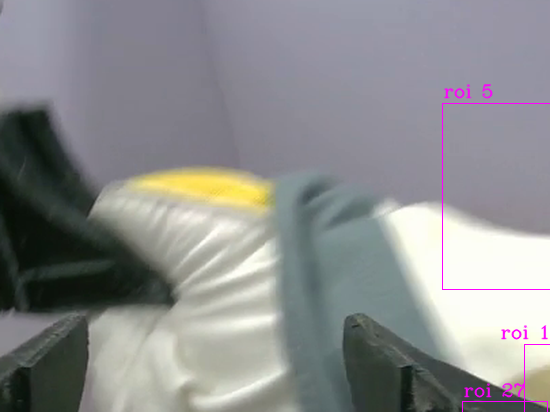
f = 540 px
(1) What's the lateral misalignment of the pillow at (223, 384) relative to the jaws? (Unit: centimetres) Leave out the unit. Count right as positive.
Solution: 0.3
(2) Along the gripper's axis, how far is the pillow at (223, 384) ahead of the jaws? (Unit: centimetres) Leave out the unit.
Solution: 1.9
